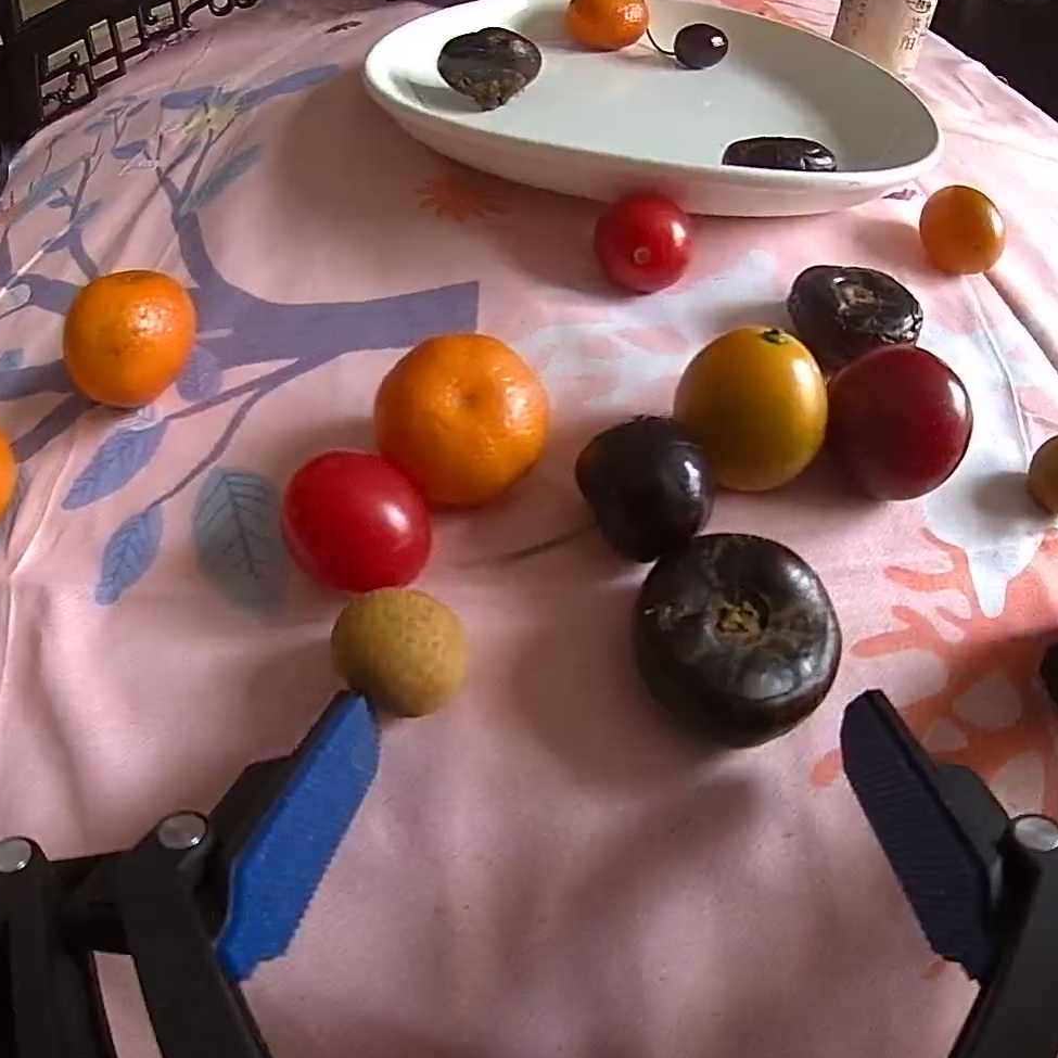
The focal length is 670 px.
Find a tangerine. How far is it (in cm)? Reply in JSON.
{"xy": [459, 411], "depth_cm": 13.3}
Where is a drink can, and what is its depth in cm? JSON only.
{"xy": [881, 20], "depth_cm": 33.2}
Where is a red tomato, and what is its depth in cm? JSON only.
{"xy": [357, 529], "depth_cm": 12.2}
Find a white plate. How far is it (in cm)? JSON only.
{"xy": [604, 123], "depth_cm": 25.4}
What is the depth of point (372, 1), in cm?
37.8
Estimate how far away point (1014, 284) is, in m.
0.23
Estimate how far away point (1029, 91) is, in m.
1.31
